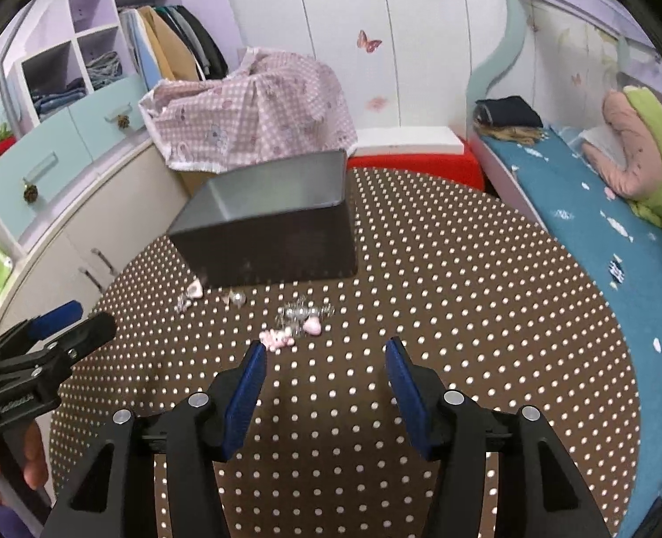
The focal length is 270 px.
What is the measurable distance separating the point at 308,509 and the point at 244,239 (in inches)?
7.09

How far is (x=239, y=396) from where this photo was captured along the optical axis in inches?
3.12

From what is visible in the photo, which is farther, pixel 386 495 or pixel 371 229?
pixel 371 229

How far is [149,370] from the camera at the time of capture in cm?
18.1

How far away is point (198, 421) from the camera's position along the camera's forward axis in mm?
62

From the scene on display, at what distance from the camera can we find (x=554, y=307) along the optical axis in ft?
0.510

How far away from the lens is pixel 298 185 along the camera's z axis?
0.630 feet

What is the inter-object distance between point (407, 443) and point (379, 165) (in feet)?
3.947

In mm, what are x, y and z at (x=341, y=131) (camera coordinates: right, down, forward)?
(51, -630, 1137)

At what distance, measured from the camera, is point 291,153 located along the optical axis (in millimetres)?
771

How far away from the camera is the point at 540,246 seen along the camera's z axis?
0.647 ft

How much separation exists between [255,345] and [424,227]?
19.0cm

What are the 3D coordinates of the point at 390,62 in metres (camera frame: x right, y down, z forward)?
(0.311, -1.056, 1.075)

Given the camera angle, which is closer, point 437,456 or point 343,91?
point 437,456

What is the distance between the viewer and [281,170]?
218mm

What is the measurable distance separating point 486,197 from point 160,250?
0.395 metres

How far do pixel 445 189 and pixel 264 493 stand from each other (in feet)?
1.040

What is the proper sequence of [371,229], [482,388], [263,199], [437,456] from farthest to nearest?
[371,229] > [263,199] > [482,388] > [437,456]

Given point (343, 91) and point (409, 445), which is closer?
point (409, 445)

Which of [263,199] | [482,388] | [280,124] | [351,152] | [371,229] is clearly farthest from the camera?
[351,152]

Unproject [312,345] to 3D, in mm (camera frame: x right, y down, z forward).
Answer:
(-13, 52, 179)

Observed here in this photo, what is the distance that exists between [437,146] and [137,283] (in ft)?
4.078

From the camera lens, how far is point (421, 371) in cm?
9.0
